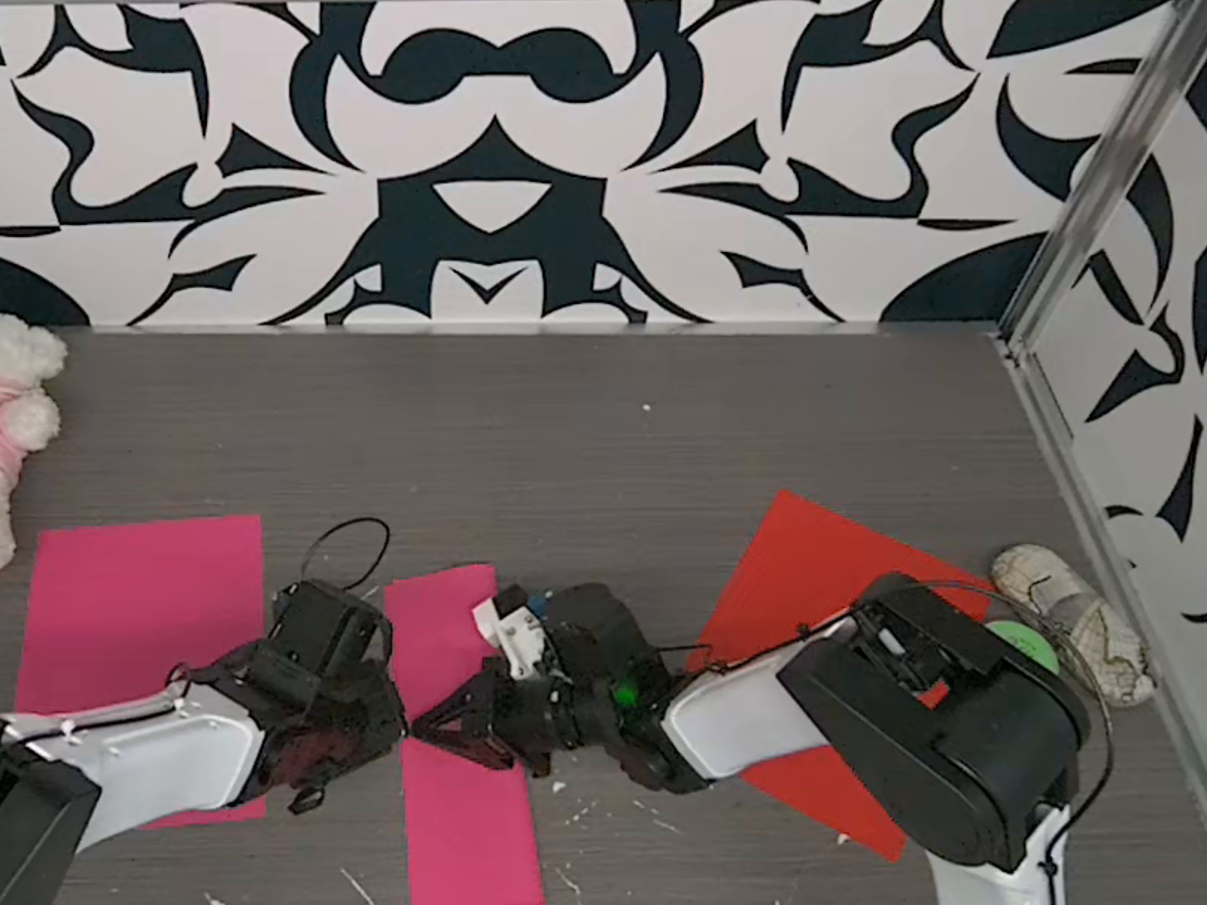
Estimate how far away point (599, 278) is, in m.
1.22
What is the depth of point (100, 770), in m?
0.52
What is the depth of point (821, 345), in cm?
125.9
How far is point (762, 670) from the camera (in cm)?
65.4
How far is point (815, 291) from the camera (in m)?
1.25
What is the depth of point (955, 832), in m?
0.53
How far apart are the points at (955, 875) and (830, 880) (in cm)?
32.8
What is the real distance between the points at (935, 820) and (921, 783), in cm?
2.8
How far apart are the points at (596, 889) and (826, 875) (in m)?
0.18
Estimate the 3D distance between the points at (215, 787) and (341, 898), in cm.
26.6
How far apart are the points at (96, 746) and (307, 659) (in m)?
0.22
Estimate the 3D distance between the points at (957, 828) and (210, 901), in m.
0.55
